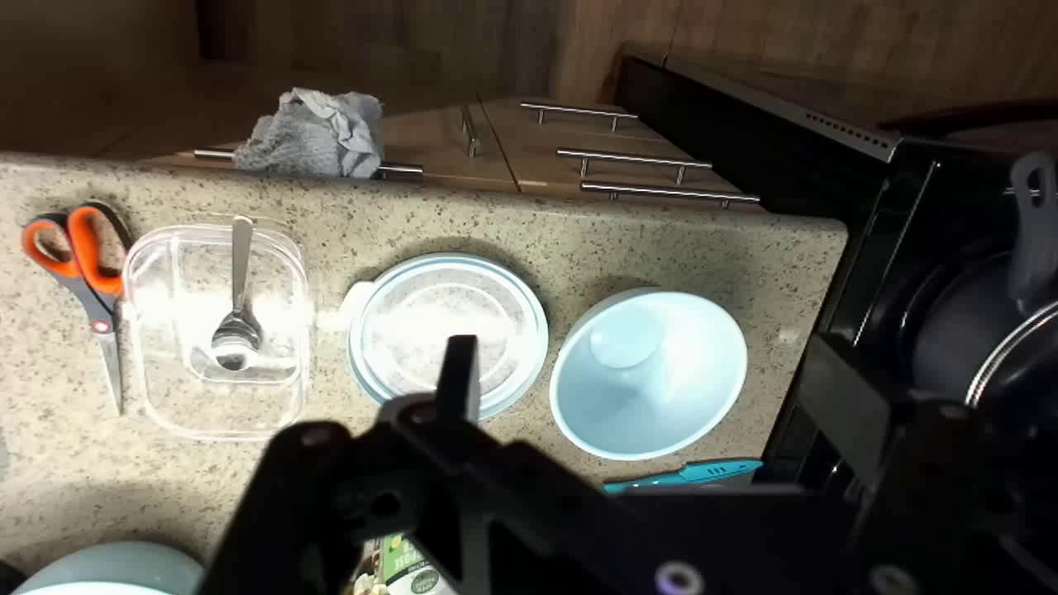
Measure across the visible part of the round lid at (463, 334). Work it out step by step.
Real size ≈ 18.3 cm
Opposite edges: (354, 317), (546, 347)
Size in pixels = √((546 − 354)² + (347 − 317)²) = 194 px
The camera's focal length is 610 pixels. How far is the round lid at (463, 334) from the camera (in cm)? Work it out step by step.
Distance = focal length × real size / size in pixels = 610 × 18.3 / 194 = 57.5 cm
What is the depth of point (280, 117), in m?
0.564
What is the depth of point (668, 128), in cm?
104.9
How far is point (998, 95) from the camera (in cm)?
150.6
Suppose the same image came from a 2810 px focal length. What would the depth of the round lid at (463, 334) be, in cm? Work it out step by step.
Distance = focal length × real size / size in pixels = 2810 × 18.3 / 194 = 265.1 cm
